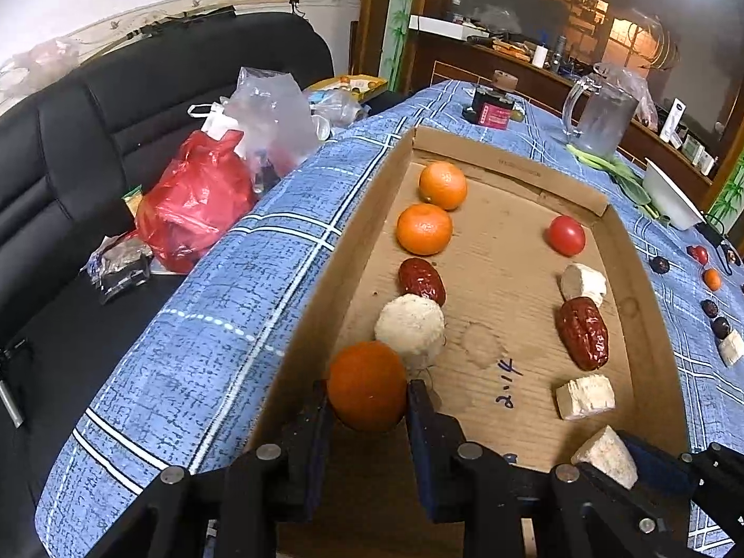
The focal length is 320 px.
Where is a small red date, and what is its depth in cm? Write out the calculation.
Pixel: (419, 279)
Edges: (398, 270), (443, 286)
Size in pixels = sqrt((443 - 398)**2 + (286 - 270)**2) = 48 px
True size ~ 2.4 cm
Depth = focal length * true size / size in pixels = 320 * 2.4 / 48 = 16.0 cm
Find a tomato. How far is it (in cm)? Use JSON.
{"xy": [566, 236], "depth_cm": 20.8}
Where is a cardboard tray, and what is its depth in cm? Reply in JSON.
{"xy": [369, 531], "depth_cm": 10.3}
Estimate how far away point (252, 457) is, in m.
0.07
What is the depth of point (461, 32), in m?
0.76
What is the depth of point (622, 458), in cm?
10.0
